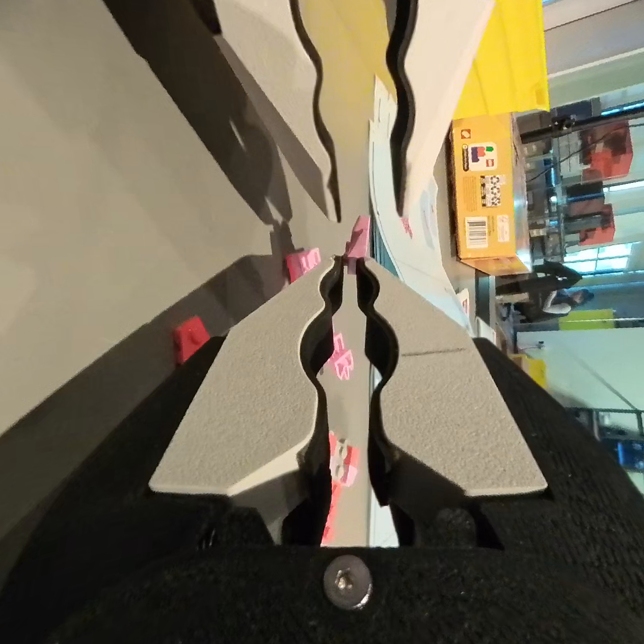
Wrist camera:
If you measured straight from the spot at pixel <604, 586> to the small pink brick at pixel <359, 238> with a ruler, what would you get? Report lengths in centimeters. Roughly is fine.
approximately 11 centimetres
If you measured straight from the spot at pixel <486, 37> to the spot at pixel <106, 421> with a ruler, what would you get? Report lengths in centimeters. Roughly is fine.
approximately 35 centimetres
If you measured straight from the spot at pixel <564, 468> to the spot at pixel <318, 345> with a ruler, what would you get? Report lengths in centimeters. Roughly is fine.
approximately 6 centimetres
